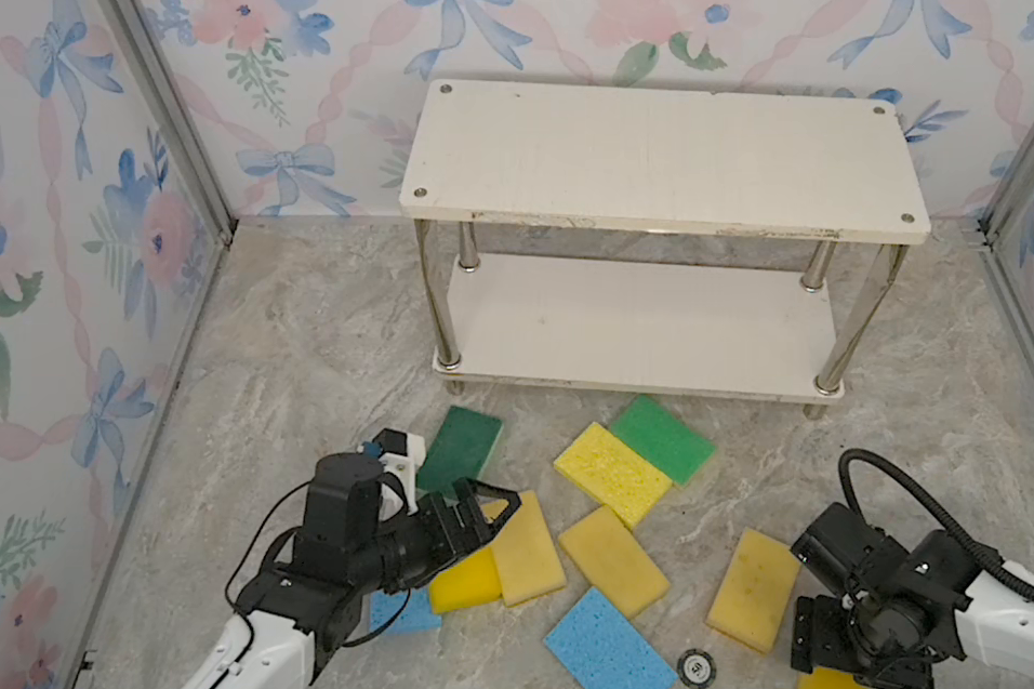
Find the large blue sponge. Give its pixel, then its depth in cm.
(614, 663), 81.0 cm
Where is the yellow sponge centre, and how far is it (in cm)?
(599, 545), 90.0 cm
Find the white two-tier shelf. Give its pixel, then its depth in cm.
(559, 234), 121.9 cm
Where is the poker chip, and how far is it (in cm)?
(697, 670), 83.0 cm
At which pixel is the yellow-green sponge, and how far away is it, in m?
(615, 475), 0.947 m
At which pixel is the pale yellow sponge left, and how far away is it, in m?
(528, 562), 0.882 m
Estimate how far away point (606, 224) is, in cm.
76.4
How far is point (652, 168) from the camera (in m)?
0.801
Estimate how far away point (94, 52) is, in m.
0.946
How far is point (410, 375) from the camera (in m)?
1.056
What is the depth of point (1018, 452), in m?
0.992
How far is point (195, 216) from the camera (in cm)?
120.3
